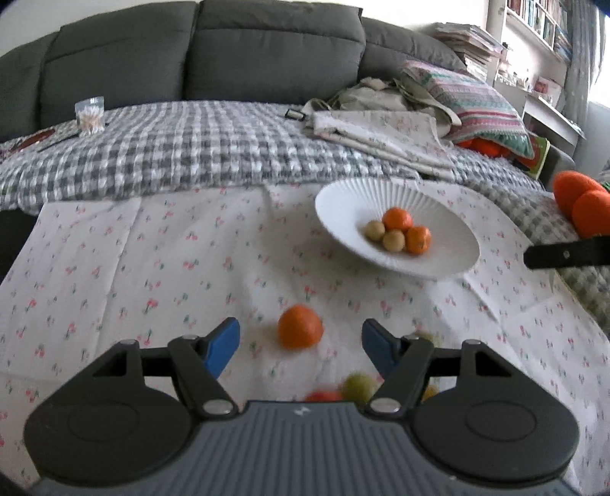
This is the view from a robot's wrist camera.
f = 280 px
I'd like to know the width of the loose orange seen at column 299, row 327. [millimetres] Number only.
35
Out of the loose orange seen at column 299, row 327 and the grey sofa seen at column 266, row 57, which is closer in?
loose orange
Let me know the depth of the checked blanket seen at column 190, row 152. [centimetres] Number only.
40.0
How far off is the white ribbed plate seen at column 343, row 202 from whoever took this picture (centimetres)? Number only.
36.8
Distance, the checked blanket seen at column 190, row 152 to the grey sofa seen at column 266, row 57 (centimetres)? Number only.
58.3
